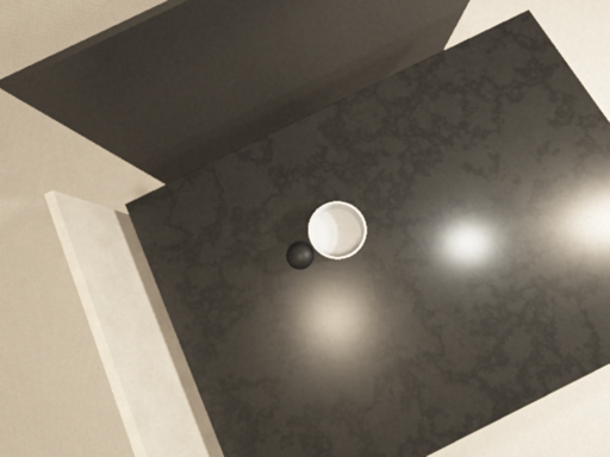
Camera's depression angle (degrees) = 81
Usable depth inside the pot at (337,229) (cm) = 5.1
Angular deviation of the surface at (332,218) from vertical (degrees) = 90
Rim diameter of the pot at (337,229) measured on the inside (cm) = 12.7
